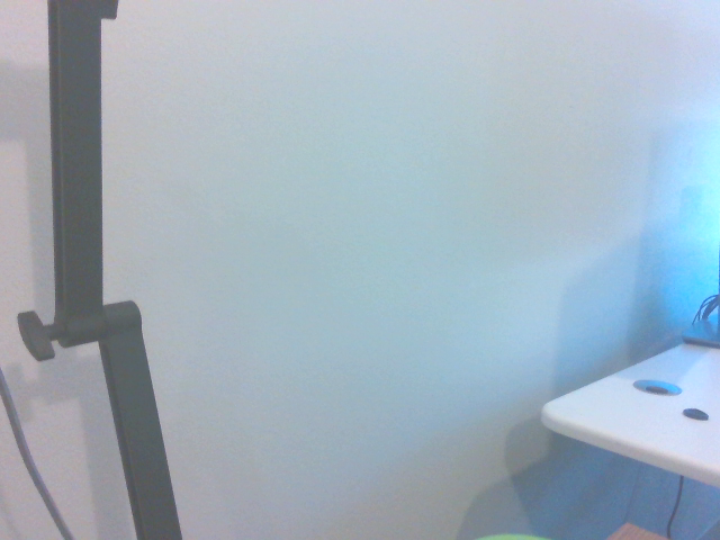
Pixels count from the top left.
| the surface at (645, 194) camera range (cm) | 118.1 |
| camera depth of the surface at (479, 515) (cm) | 98.2 |
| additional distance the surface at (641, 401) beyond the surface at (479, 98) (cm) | 12.9 |
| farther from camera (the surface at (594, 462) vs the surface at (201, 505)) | surface at (594, 462) |
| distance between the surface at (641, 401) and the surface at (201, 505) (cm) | 62.2 |
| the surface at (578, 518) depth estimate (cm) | 121.9 |
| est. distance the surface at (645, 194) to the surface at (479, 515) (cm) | 61.5 |
